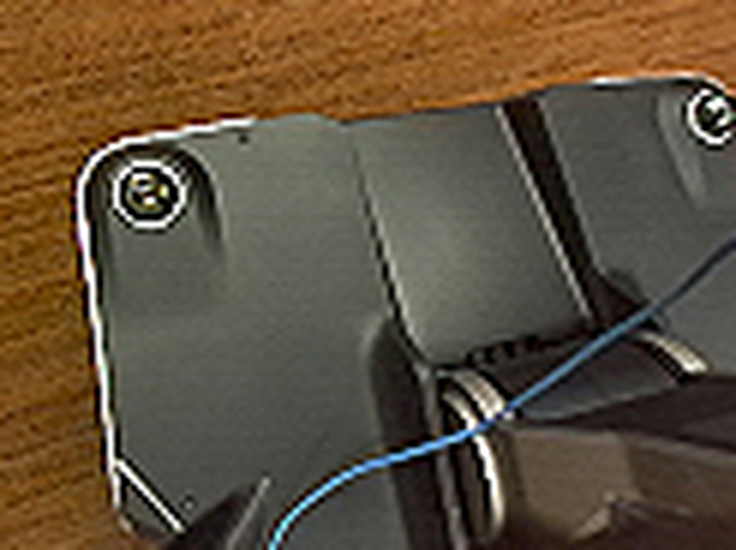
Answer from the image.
> Tell me the distance between the camera and the spot at pixel 116,493. Round it.
Approx. 0.37 metres
> Tell me the distance between the camera and the spot at pixel 499,451. Round it.
Approx. 0.35 metres
> Tell me the distance between the camera and the spot at pixel 529,289. Round it.
Approx. 0.51 metres
> Tell me the distance between the camera and the spot at pixel 409,236. Round it.
Approx. 0.49 metres
> Tell me the distance between the camera and the spot at pixel 625,277. Round it.
Approx. 0.51 metres
> Tell me the distance between the camera and the spot at pixel 619,242. Round it.
Approx. 0.51 metres
